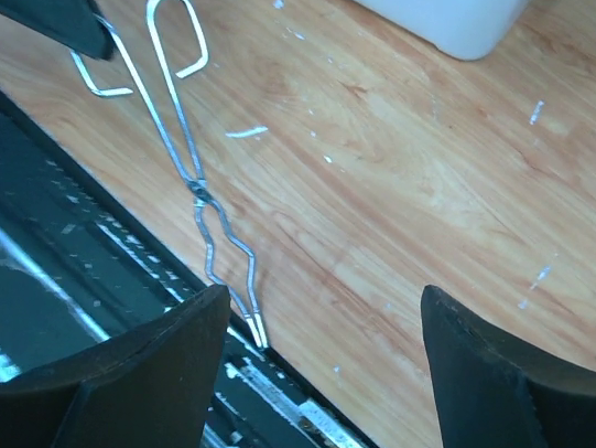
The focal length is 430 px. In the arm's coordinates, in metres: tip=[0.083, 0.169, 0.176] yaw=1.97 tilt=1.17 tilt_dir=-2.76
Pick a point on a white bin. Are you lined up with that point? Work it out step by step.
White bin: pixel (464, 17)
Going straight down, the gripper lands at: (323, 338)
Gap right in the picture ≈ 0.105 m
Gap up in the picture ≈ 0.240 m
Picture right, in the arm's axes = (cos(yaw), sin(yaw)) = (cos(1.97), sin(1.97)) = (-0.389, 0.921)
Picture up, in the arm's axes = (-sin(yaw), cos(yaw)) = (-0.921, -0.389)
Move = gap right × picture right + gap up × picture up = 0.105 × (-0.389, 0.921) + 0.240 × (-0.921, -0.389) = (-0.262, 0.003) m
Goal = tip + move = (0.083, 0.169) + (-0.262, 0.003) = (-0.179, 0.172) m
Distance to move = √((-0.262)² + 0.003²) = 0.262 m
Lined up (within 0.02 m)? 0.262 ≥ 0.02, so no
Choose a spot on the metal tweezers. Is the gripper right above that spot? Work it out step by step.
Metal tweezers: pixel (195, 182)
Going straight down, the gripper lands at: (323, 338)
Gap right in the picture ≈ -0.104 m
Gap up in the picture ≈ 0.119 m
Picture right, in the arm's axes = (cos(yaw), sin(yaw)) = (cos(1.97), sin(1.97)) = (-0.389, 0.921)
Picture up, in the arm's axes = (-sin(yaw), cos(yaw)) = (-0.921, -0.389)
Move = gap right × picture right + gap up × picture up = -0.104 × (-0.389, 0.921) + 0.119 × (-0.921, -0.389) = (-0.069, -0.142) m
Goal = tip + move = (0.083, 0.169) + (-0.069, -0.142) = (0.014, 0.027) m
Distance to move = √((-0.069)² + (-0.142)²) = 0.158 m
Lined up (within 0.02 m)? 0.158 ≥ 0.02, so no
